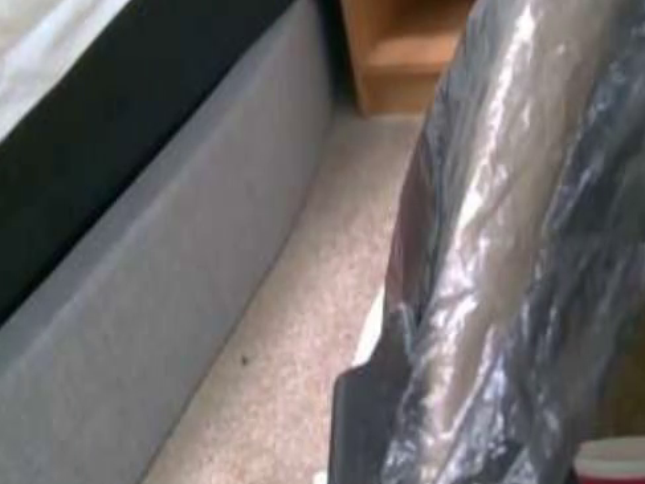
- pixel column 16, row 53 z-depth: 21 inches
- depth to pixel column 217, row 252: 33 inches
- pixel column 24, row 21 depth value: 22 inches
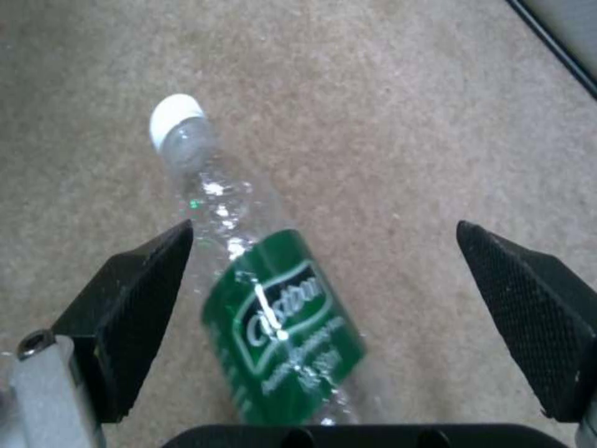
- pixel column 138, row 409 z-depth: 7 inches
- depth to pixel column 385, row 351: 8 inches
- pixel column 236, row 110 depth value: 10 inches
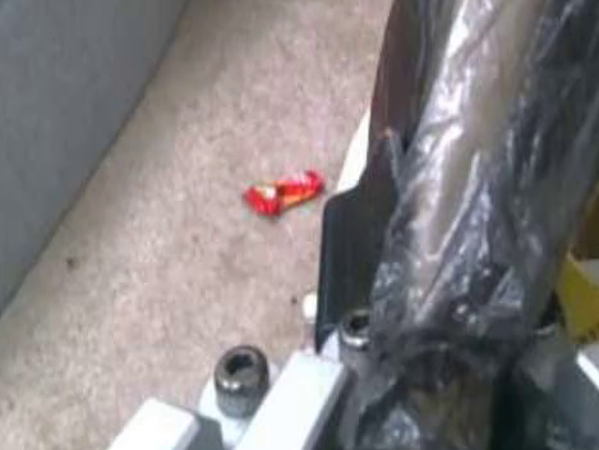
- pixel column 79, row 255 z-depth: 27 inches
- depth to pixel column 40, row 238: 27 inches
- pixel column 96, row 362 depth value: 24 inches
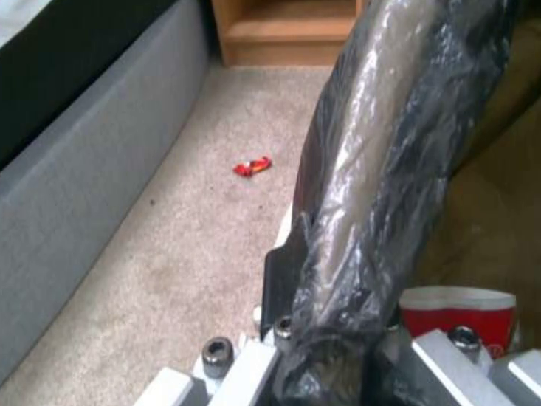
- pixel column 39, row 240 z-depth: 24 inches
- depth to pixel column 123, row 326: 24 inches
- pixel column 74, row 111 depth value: 26 inches
